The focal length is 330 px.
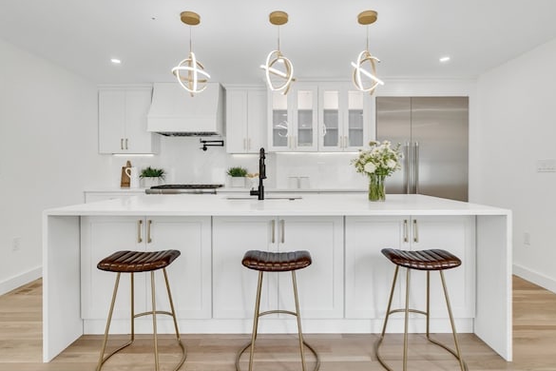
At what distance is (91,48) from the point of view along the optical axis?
330cm

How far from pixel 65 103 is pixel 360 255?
393 cm

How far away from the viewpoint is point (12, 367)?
6.09 ft

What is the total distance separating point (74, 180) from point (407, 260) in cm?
412

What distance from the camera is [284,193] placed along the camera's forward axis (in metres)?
4.25

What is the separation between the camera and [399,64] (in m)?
3.83

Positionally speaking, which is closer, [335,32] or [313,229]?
[313,229]

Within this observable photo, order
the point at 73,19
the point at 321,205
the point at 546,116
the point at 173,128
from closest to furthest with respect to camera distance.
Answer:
1. the point at 321,205
2. the point at 73,19
3. the point at 546,116
4. the point at 173,128

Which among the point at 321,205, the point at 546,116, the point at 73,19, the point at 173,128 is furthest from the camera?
the point at 173,128

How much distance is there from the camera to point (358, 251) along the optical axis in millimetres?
2212

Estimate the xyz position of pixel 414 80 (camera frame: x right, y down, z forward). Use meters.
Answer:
(1.83, -1.41, 4.39)

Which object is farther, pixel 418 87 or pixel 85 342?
pixel 418 87

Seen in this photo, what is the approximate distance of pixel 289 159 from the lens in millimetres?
4641

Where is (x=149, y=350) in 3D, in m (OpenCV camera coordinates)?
(-0.82, 1.05, 2.05)

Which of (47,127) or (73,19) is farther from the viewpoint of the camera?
(47,127)

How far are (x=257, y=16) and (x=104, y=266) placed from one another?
2.18 meters

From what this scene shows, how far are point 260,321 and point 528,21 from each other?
10.8 ft

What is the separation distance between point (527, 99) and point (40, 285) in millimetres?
5414

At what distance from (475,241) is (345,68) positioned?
100 inches

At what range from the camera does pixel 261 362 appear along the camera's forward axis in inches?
76.0

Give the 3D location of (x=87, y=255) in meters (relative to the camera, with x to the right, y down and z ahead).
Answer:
(-1.28, 0.47, 2.17)

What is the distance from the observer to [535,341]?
2200mm

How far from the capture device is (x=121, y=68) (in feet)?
12.9
